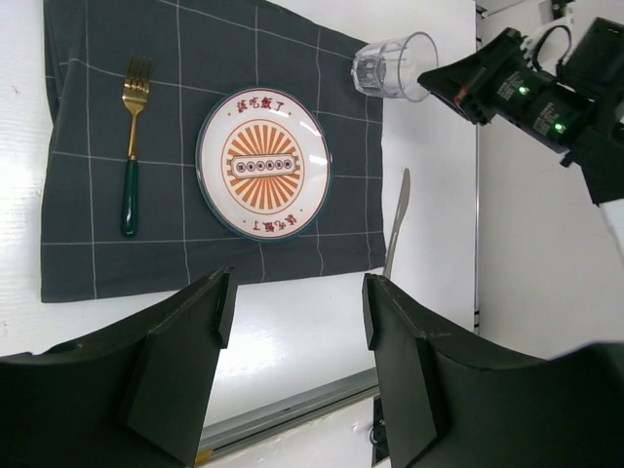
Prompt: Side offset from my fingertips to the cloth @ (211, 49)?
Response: 11.8 cm left

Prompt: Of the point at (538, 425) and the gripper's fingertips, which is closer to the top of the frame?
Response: the gripper's fingertips

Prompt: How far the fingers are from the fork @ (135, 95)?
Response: about 36.0 cm

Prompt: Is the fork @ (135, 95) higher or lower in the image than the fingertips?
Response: higher

